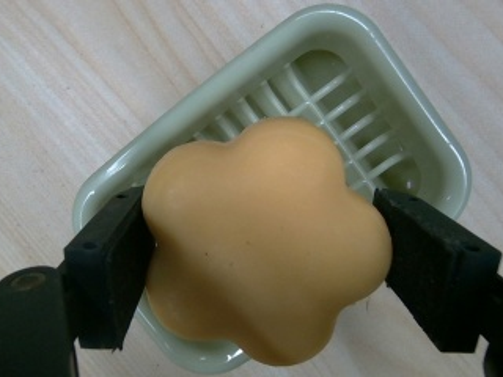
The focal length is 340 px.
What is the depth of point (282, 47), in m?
0.11
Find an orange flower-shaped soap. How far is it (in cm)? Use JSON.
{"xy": [272, 255], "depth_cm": 7.6}
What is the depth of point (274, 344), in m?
0.08
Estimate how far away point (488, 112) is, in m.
0.14
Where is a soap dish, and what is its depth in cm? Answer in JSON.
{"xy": [321, 73], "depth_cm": 12.2}
